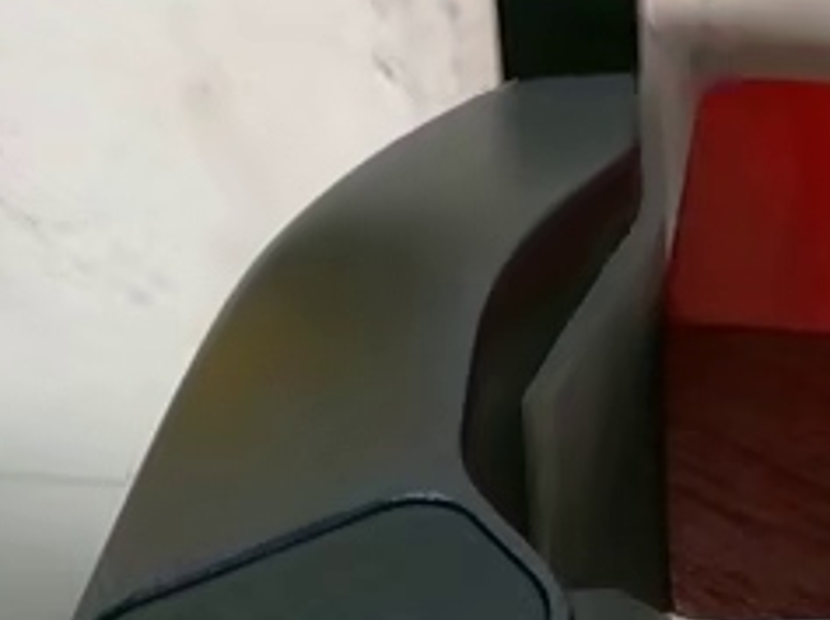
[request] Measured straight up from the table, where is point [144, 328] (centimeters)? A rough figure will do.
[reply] approximately 0 centimetres
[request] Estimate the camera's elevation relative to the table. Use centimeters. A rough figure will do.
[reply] approximately 15 centimetres
